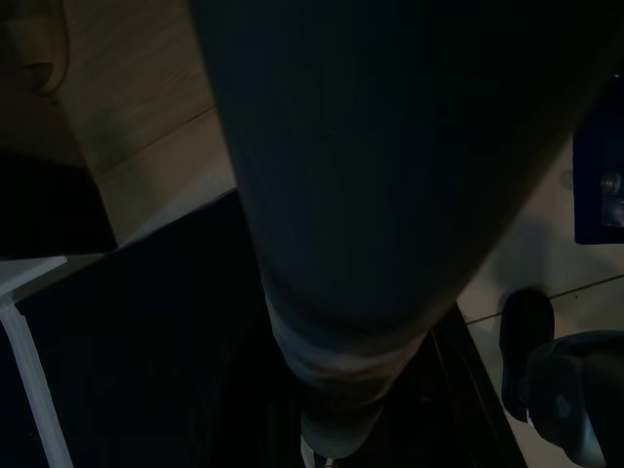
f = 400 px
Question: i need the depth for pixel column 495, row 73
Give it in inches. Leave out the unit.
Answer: 1.6

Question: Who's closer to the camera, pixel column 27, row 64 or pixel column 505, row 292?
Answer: pixel column 505, row 292

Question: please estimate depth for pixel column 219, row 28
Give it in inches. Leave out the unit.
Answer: 1.8

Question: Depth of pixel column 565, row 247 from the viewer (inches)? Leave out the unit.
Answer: 22.5

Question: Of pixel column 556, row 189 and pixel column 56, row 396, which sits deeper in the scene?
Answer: pixel column 56, row 396

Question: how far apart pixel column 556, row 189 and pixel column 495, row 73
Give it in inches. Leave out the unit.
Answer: 24.9

